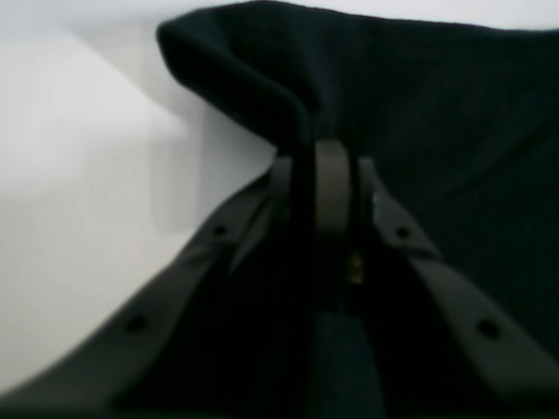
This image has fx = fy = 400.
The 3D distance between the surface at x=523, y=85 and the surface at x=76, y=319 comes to 178 mm.
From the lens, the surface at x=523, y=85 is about 146 mm away.
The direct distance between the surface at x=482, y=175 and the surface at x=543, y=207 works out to 29 mm.
